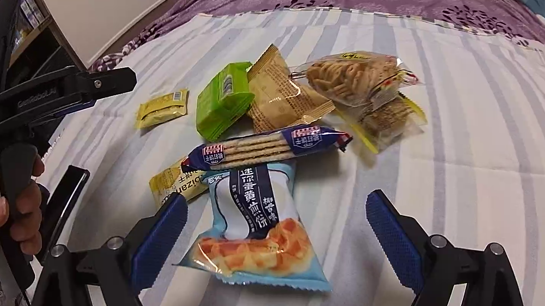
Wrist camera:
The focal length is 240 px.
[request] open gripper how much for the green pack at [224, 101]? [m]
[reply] 0.069 meters
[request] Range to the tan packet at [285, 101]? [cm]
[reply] 19.8 centimeters
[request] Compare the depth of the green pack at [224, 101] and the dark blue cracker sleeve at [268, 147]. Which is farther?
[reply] the green pack
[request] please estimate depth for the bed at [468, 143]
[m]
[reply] 0.158 meters
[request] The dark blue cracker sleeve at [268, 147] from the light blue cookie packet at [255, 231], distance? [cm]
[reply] 5.9 centimeters
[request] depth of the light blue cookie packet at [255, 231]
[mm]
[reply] 131 millimeters
